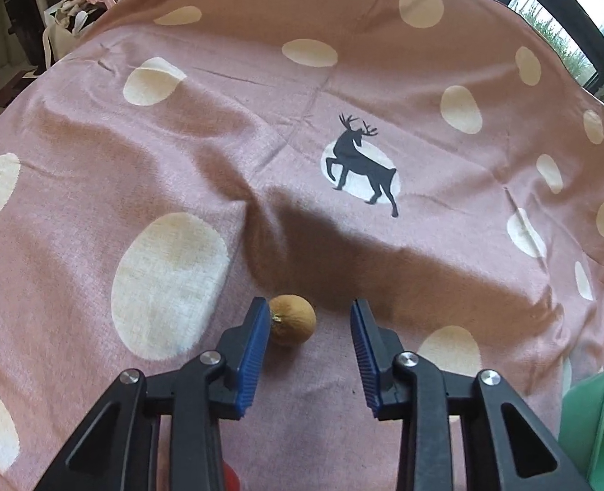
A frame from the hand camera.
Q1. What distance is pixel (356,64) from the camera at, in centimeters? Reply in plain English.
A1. From the lens, pixel (356,64) is about 27.9 cm away.

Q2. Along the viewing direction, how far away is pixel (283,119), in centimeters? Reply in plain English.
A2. The z-distance from the camera to pixel (283,119) is 21.1 cm.

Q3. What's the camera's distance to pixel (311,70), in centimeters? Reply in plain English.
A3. The depth of pixel (311,70) is 25.7 cm.

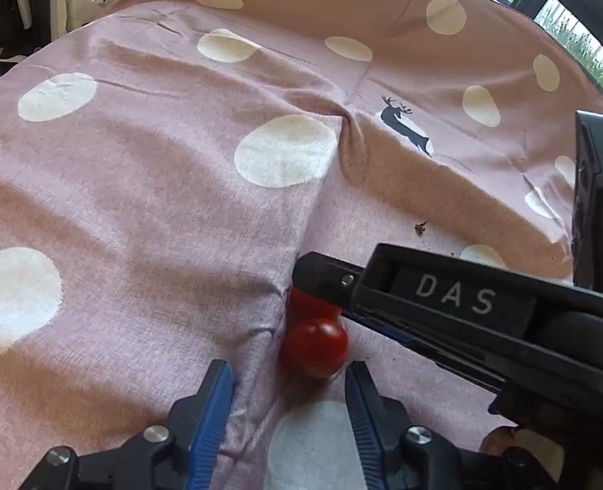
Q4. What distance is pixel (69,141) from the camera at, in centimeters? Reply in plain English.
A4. From the lens, pixel (69,141) is about 18.3 cm away.

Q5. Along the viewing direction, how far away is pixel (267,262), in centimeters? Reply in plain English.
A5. The z-distance from the camera to pixel (267,262) is 14.9 cm.

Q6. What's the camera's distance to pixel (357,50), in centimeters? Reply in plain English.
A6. The depth of pixel (357,50) is 41.4 cm.

